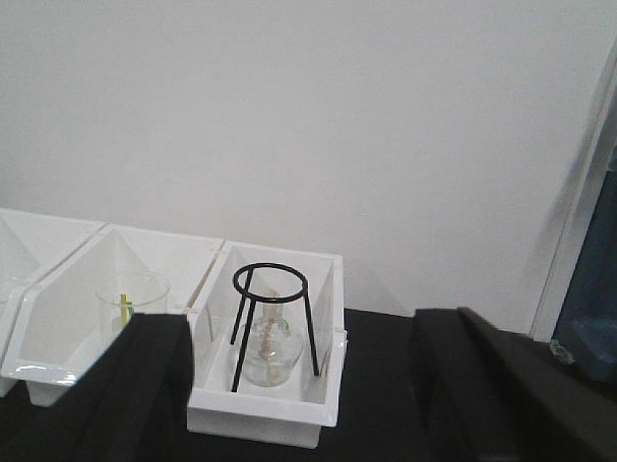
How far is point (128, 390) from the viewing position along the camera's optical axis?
82 mm

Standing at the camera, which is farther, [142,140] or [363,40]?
[142,140]

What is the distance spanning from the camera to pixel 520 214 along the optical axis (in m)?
0.68

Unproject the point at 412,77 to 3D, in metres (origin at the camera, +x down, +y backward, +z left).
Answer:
(-0.192, -0.624, -0.129)

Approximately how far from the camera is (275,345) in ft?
1.82

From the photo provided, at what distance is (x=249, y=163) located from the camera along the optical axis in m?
0.68

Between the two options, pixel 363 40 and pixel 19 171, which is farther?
pixel 19 171

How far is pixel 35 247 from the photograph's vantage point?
2.209ft

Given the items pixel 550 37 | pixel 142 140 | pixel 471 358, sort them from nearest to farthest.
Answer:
pixel 471 358, pixel 550 37, pixel 142 140

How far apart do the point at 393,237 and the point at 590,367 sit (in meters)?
0.29

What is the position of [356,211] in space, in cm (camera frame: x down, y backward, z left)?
(-2.6, -69.5, -6.6)

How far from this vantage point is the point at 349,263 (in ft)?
2.38

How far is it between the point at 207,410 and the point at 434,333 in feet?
1.40

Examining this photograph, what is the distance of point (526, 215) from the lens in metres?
0.68

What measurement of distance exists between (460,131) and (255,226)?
0.31 meters

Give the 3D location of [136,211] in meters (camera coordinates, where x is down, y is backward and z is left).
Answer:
(-0.028, -0.717, 0.246)

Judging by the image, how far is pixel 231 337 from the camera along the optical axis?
2.001ft

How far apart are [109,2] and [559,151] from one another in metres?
0.60

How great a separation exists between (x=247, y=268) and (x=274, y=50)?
10.92 inches

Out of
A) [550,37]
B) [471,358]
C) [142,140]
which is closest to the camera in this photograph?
[471,358]

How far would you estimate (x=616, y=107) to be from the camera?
1.988 ft

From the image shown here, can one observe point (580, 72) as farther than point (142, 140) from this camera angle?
No

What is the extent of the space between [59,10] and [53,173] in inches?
8.56
